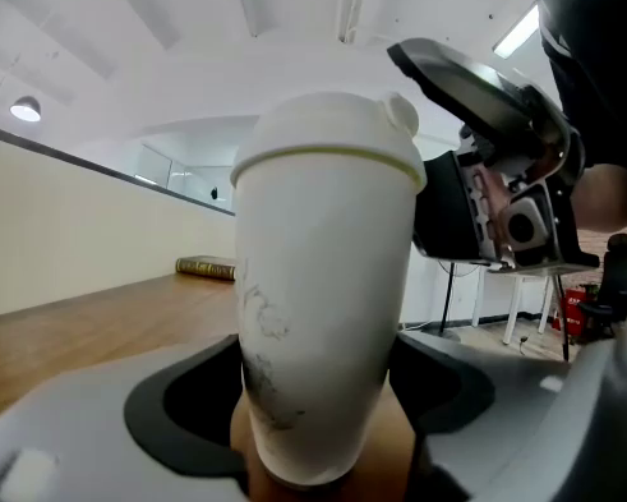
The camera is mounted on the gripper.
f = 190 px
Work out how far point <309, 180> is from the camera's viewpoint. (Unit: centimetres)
5.5 cm

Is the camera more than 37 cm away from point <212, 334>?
no

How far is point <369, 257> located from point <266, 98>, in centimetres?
234.6 cm

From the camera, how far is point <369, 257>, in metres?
0.060 m

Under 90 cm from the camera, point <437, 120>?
no

